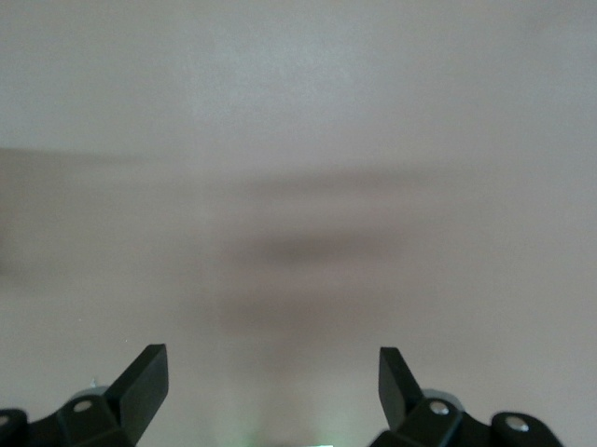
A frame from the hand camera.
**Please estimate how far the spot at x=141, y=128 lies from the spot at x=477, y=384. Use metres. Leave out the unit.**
0.653

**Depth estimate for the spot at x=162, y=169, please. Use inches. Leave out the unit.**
19.4

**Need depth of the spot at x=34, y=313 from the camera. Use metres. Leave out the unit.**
0.560

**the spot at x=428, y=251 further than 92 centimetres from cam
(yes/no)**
No.

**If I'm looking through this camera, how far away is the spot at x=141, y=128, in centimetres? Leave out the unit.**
47.8

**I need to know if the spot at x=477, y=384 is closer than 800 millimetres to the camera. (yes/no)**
Yes.

